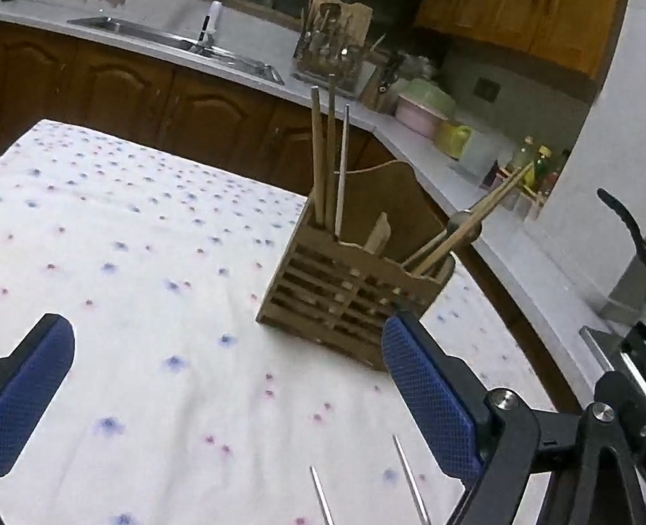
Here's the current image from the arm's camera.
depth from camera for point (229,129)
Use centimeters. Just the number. 126.8
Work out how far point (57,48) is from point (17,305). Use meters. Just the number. 1.187
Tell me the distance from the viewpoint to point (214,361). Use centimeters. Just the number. 32.0
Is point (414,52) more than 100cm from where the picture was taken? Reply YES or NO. YES
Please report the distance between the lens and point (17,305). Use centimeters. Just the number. 24.9
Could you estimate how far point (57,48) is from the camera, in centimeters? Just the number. 96.0
